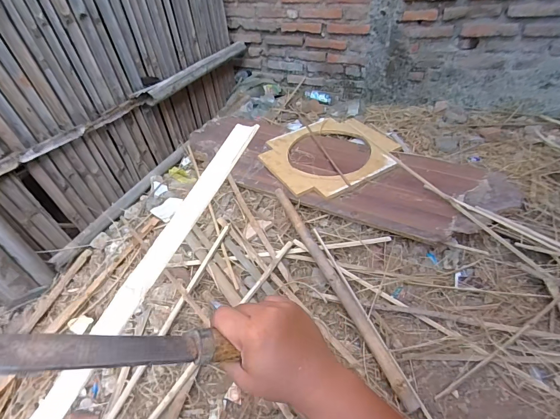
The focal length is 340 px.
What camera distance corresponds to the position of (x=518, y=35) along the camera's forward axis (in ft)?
4.347

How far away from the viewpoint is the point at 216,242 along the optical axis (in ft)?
3.576

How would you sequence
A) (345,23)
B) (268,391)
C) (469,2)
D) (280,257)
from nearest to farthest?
(268,391) → (280,257) → (469,2) → (345,23)

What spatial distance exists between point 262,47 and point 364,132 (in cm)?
79.1

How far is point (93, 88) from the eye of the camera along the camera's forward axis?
1.103 metres

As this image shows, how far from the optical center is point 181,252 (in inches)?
43.41

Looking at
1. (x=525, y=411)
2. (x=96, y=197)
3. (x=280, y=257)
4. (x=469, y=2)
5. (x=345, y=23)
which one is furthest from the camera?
(x=345, y=23)

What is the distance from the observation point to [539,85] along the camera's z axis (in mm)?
1383

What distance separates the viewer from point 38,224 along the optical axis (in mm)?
1018

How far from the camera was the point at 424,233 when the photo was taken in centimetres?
100.0

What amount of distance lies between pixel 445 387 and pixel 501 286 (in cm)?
35.9

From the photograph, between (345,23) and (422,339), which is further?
(345,23)

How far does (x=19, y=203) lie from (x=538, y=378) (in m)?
1.429

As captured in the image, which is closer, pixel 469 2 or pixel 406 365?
pixel 406 365

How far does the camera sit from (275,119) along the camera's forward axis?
1666 mm

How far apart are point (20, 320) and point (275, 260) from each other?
748mm

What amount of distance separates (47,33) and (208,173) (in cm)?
92.3

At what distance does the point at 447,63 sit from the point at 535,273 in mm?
980

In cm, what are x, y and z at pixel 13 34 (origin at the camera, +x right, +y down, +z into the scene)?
(-69.7, -45.8, 87.8)

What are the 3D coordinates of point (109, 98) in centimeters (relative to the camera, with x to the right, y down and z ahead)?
(-59.0, -38.3, 116.1)

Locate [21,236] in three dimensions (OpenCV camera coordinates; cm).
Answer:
(-74.7, 7.8, 97.2)

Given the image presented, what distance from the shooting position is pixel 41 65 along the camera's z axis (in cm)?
95.3

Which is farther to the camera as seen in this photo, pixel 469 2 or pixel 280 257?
pixel 469 2
